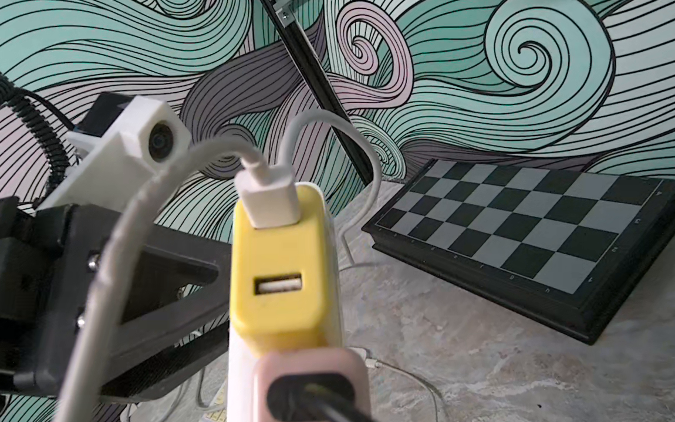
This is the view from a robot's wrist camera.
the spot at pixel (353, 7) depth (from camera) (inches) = 25.4
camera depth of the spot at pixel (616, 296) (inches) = 15.0
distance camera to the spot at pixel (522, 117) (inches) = 21.4
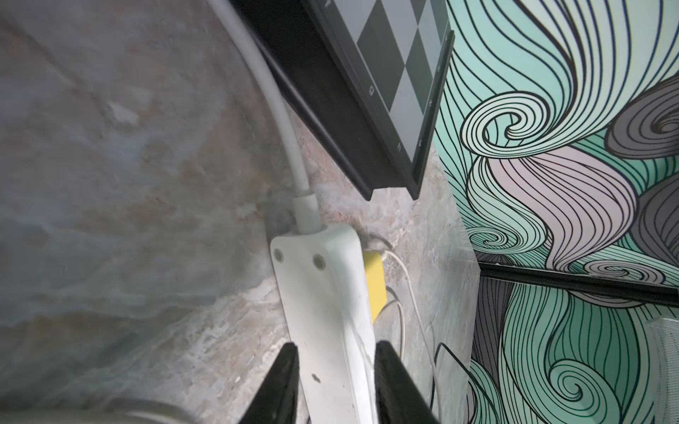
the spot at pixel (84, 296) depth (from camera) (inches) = 3.0
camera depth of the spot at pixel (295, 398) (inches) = 3.4
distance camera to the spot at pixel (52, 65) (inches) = 2.8
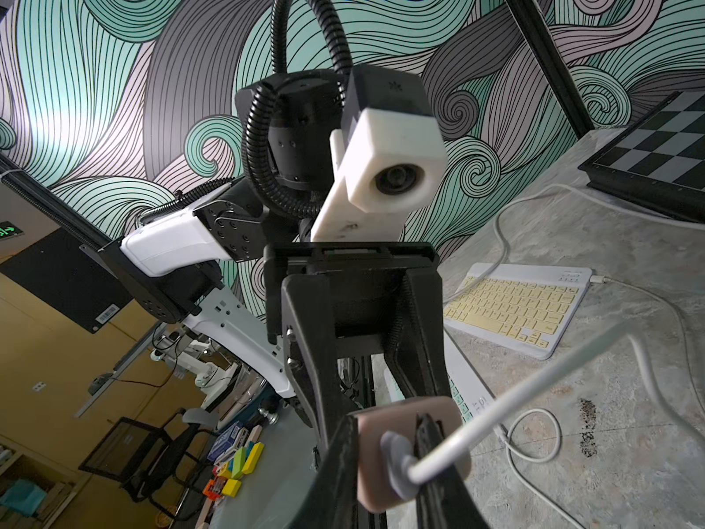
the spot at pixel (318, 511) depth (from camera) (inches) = 2.4
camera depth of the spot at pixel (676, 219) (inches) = 13.8
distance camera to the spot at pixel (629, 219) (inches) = 15.9
